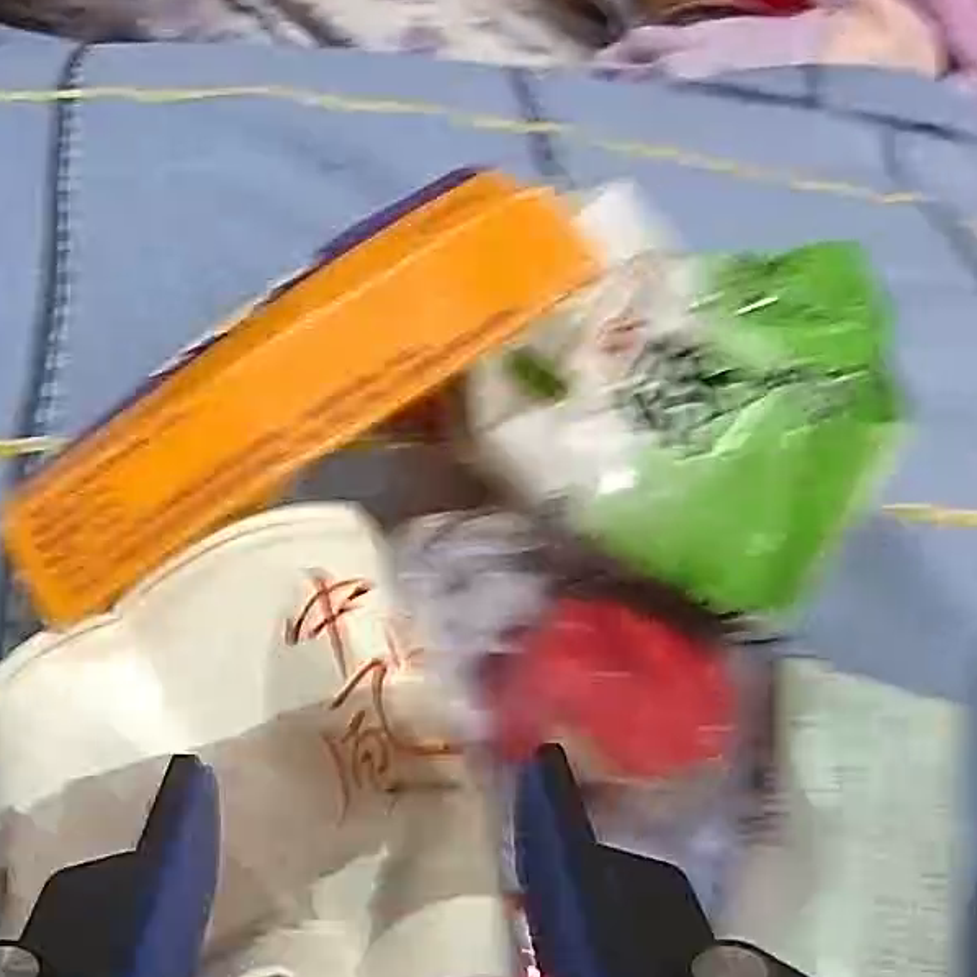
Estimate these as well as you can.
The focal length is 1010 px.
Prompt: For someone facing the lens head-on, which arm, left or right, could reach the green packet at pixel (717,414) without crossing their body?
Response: Left.

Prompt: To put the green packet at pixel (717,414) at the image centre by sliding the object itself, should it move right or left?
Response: Left.

